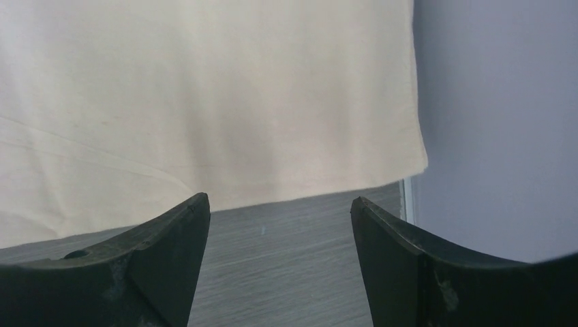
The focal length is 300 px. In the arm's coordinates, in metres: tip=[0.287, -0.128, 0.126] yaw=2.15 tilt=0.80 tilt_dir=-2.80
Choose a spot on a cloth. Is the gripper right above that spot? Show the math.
Cloth: at (239, 100)
Spot straight below the gripper: (251, 174)
Error right in the picture ≈ -0.010 m
Error up in the picture ≈ 0.064 m
Picture right, in the arm's axes = (cos(yaw), sin(yaw)) = (cos(2.15), sin(2.15)) = (-0.547, 0.837)
Picture up, in the arm's axes = (-sin(yaw), cos(yaw)) = (-0.837, -0.547)
Move = error right · picture right + error up · picture up = -0.010 · (-0.547, 0.837) + 0.064 · (-0.837, -0.547) = (-0.048, -0.043) m
Target = tip + move = (0.287, -0.128) + (-0.048, -0.043) = (0.239, -0.171) m
Distance to move = √((-0.048)² + (-0.043)²) = 0.064 m
Lined up (within 0.02 m)? 0.064 ≥ 0.02, so no
